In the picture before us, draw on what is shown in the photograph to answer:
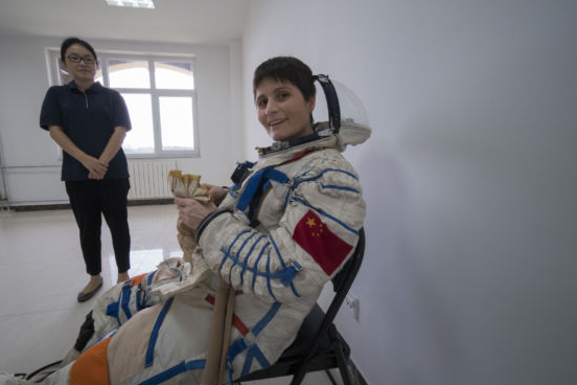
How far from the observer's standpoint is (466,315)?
26.9 inches

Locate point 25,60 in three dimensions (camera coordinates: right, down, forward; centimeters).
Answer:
(-420, -211, 335)

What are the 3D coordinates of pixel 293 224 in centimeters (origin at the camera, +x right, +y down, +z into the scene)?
(0, 7, 58)

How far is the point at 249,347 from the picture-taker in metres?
0.64

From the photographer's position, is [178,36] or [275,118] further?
[178,36]

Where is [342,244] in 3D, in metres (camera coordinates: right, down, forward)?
(0.11, 0.11, 0.57)

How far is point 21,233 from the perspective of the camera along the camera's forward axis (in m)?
2.80

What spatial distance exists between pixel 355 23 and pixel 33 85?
16.8 feet

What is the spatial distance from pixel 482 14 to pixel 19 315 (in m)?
2.60

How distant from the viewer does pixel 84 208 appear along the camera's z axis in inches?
59.0

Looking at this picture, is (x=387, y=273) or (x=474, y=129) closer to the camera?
(x=474, y=129)

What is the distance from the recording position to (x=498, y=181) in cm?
59

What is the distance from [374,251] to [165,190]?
3942mm

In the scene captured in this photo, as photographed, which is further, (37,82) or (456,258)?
(37,82)

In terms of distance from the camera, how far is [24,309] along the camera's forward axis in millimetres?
1499

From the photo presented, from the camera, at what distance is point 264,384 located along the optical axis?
1188 mm

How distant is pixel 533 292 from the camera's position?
0.56 metres

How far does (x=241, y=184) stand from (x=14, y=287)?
2.34 metres

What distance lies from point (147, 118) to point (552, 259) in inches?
197

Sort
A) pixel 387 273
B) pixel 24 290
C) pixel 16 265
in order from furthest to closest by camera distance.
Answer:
pixel 16 265 > pixel 24 290 > pixel 387 273

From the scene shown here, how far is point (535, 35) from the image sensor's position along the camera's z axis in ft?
1.65

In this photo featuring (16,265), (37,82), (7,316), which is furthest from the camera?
(37,82)

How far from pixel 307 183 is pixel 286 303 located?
0.30 meters
